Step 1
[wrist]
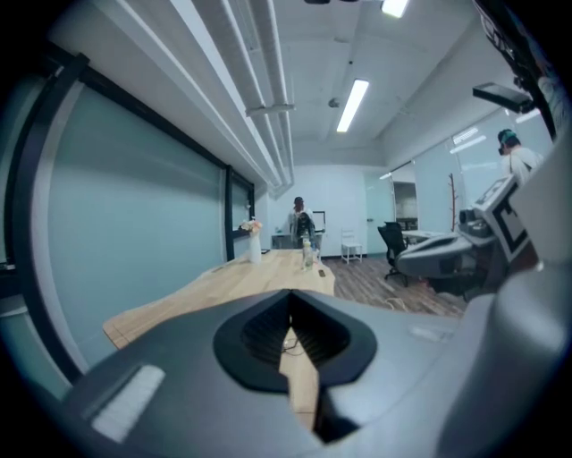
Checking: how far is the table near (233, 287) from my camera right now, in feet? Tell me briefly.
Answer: 1.9 ft from the camera.
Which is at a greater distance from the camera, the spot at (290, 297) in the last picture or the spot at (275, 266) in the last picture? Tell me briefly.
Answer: The spot at (275, 266) in the last picture.
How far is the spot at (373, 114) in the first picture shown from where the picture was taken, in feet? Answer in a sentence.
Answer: The spot at (373, 114) in the first picture shown sits about 7.5 ft away.
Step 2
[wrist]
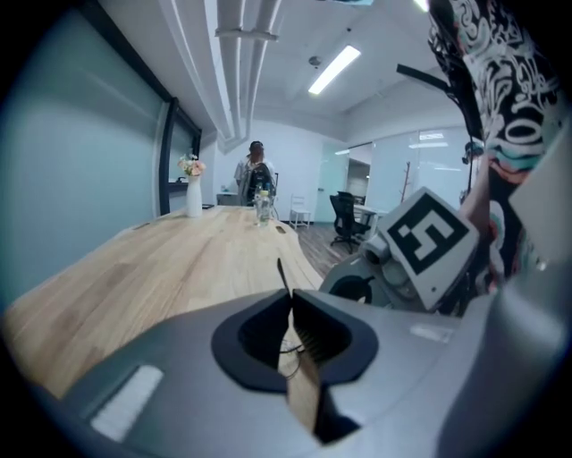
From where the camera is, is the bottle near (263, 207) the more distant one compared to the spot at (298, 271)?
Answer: yes
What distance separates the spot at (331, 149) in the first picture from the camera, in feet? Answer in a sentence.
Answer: I'd estimate 11.2 ft.
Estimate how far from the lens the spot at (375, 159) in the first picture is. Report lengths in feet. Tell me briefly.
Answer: 10.9 ft from the camera.
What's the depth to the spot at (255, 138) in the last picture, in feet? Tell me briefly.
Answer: 9.2 ft, roughly.
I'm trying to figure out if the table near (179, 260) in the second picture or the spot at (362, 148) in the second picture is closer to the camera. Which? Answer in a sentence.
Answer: The nearer one is the table near (179, 260) in the second picture.
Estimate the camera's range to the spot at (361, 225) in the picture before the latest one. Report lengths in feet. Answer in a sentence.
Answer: I'd estimate 11.0 ft.
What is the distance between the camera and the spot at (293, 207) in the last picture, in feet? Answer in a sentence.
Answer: That's 11.6 ft.
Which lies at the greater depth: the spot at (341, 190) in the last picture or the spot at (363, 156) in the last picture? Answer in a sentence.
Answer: The spot at (341, 190) in the last picture is more distant.
